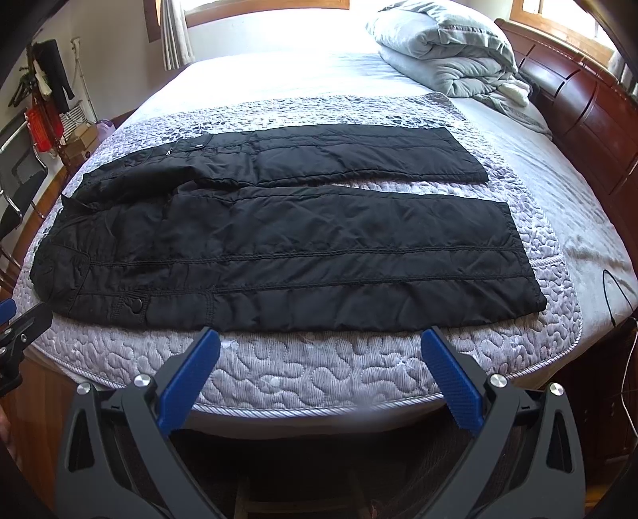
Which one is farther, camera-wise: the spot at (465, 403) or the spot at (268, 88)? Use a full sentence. Of the two, the spot at (465, 403) and the spot at (268, 88), the farther is the spot at (268, 88).
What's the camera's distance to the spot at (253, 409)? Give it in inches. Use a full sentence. From where the picture was taken, the spot at (253, 409) is about 7.8 in away.
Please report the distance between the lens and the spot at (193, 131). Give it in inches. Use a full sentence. The distance between the lens and the spot at (193, 131) is 19.1 in.
